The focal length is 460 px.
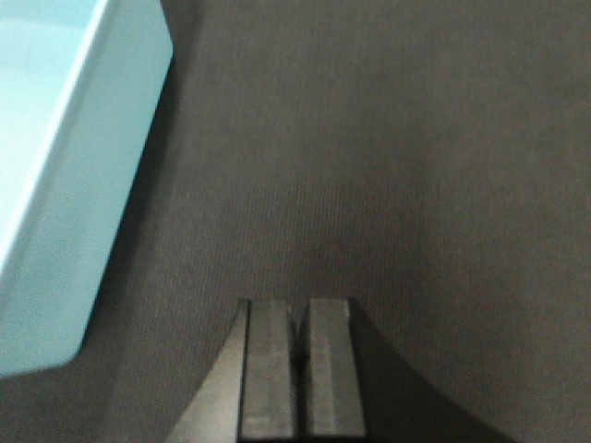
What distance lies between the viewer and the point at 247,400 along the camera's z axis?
0.076 meters

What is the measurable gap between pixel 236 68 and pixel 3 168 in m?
0.166

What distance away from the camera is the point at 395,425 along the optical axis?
67mm

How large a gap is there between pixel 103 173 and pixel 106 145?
14mm

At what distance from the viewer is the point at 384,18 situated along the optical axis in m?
0.337

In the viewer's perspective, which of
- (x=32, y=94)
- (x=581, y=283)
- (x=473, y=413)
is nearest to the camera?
(x=473, y=413)

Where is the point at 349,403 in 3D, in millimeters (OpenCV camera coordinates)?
(9, 32, 73)

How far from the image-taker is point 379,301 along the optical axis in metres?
0.265

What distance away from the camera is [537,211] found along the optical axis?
28.4cm

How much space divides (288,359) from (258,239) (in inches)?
7.74

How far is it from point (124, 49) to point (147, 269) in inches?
4.90

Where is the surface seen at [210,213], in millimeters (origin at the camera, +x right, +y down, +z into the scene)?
(-53, 4, 286)

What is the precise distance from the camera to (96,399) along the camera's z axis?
9.84 inches

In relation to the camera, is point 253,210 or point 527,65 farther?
point 527,65

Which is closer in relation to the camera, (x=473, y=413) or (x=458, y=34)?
(x=473, y=413)

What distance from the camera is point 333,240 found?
278 mm

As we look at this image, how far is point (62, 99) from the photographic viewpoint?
0.615ft

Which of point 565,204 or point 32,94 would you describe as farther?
point 32,94

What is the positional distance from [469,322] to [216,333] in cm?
14.4

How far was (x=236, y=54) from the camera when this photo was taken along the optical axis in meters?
0.327

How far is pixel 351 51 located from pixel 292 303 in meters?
0.184

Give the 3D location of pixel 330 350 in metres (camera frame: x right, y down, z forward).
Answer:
(0.007, 0.027, 0.086)

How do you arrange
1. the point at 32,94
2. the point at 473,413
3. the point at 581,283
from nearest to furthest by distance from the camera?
the point at 473,413
the point at 581,283
the point at 32,94
